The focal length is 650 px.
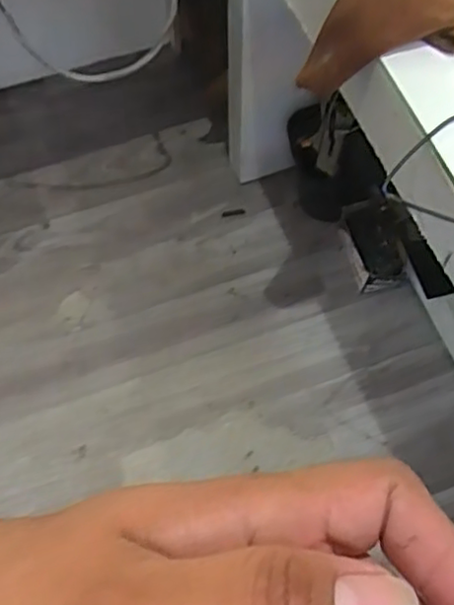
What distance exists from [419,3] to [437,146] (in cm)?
17.6

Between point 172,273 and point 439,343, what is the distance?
63.1cm

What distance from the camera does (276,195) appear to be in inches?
60.89

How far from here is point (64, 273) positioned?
1.48 m

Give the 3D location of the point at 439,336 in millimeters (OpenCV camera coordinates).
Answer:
(444, 70, 1337)

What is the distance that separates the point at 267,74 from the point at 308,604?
4.164 feet

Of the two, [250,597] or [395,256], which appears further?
[395,256]

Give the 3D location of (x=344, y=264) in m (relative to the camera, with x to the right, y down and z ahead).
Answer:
(0.262, -0.085, 1.436)

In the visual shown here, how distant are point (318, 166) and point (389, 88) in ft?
2.00

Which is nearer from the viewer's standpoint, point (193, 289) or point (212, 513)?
point (212, 513)

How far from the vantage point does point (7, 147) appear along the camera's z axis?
1625mm

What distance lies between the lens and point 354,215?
4.671 ft

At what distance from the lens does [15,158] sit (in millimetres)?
1622

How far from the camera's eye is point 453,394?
1329mm

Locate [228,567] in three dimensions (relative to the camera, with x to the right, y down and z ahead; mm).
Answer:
(0, 59, 141)

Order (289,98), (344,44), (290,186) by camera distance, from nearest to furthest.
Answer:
(344,44), (289,98), (290,186)

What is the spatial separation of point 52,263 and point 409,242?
0.81 m

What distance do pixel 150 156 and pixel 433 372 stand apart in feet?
2.77

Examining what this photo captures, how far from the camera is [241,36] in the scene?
121.4 centimetres

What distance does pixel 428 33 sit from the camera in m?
0.73

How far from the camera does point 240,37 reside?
3.996 ft

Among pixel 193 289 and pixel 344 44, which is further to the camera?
pixel 193 289

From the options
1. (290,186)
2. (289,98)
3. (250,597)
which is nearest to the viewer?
(250,597)
